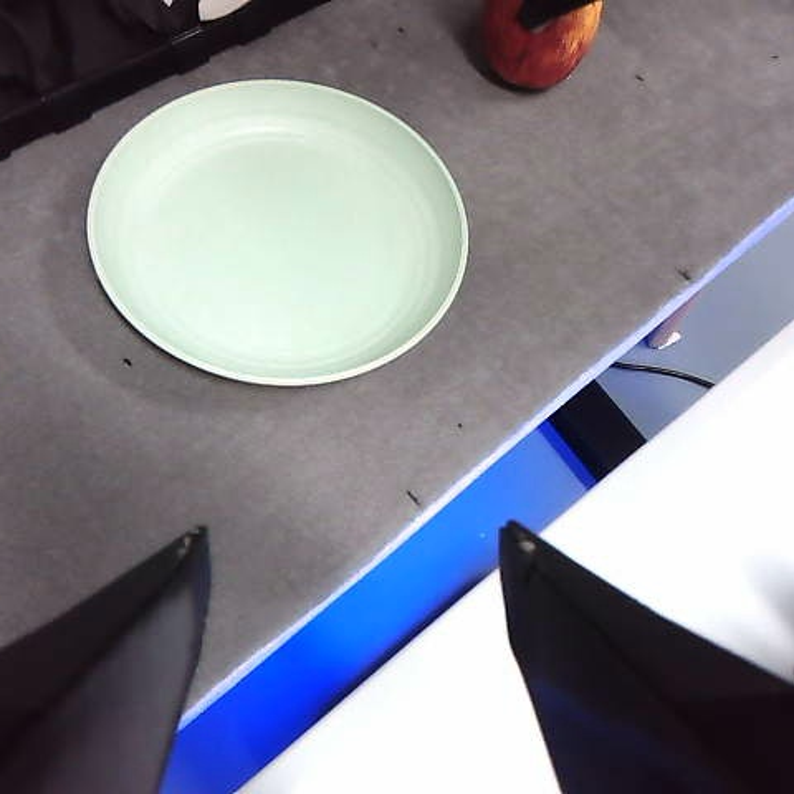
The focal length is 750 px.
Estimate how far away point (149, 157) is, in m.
0.419
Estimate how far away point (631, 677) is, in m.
0.085
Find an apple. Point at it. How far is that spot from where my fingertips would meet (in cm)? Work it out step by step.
Where the fingertips would meet: at (355, 549), depth ≈ 13.3 cm
Apple: at (530, 58), depth ≈ 46.2 cm
Forward = object depth - fingertip depth = 46.2 - 13.3 = 32.9 cm
Right of the fingertips ≈ 10.6 cm
Down from the fingertips ≈ -23.5 cm
Total distance = √(forward² + right² + down²) = √(32.9² + 10.6² + (-23.5)²) = 41.8 cm
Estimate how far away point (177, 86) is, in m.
0.466
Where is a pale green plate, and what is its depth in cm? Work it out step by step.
Pixel: (275, 227)
Edges: (88, 233), (465, 233)
Apparent size = 465 - 88 = 377 px
True size ≈ 19.8 cm
Depth = focal length × true size / apparent size = 750 × 19.8 / 377 = 39.4 cm
